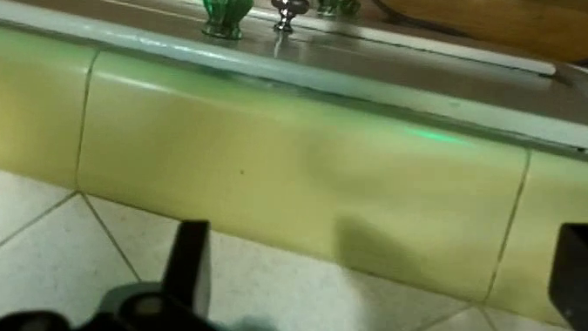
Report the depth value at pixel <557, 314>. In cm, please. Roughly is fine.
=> 21 cm
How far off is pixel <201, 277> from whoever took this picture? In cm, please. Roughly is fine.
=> 14 cm
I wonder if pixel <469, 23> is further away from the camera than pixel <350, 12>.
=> Yes
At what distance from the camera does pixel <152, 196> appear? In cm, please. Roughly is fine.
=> 23 cm
